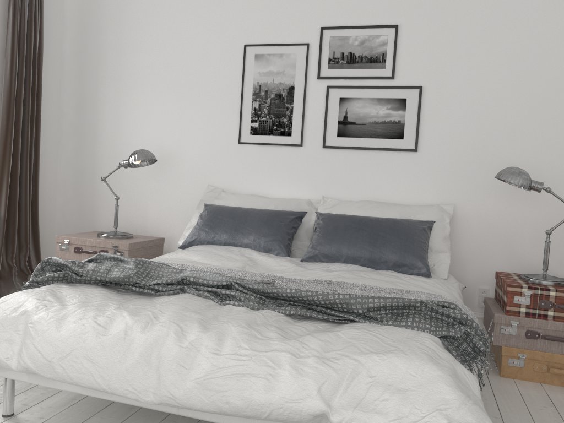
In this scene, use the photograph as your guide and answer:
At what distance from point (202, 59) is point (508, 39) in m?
2.37

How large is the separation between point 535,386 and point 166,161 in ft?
10.5

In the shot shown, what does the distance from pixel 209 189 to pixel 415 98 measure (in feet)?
5.79

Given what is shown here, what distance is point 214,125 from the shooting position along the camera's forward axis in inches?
162

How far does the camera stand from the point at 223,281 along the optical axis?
84.1 inches

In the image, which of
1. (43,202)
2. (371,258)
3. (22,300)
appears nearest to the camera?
(22,300)

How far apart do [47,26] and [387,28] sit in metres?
2.95

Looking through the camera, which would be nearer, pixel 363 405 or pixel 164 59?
pixel 363 405

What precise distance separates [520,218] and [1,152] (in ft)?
13.0

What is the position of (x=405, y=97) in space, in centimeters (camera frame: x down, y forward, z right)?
(-85, 366, 93)

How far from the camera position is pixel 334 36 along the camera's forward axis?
12.4 ft

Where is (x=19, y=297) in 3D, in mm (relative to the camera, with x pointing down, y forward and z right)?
(353, 2014, -1084)

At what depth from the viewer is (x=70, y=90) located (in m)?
4.50

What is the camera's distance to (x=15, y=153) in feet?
13.0

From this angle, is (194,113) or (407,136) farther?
(194,113)

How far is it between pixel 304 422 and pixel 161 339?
1.90 feet

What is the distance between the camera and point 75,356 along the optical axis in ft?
5.71

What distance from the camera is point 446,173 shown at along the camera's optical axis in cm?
360

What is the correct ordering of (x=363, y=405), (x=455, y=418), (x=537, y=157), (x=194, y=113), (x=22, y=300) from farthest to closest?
(x=194, y=113) > (x=537, y=157) > (x=22, y=300) > (x=363, y=405) > (x=455, y=418)

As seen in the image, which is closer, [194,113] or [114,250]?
[114,250]

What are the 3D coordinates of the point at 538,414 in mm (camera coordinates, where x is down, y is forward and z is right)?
(997, 2400, 1262)

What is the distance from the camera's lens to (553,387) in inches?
109

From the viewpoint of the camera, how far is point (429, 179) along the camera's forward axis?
3.64 meters
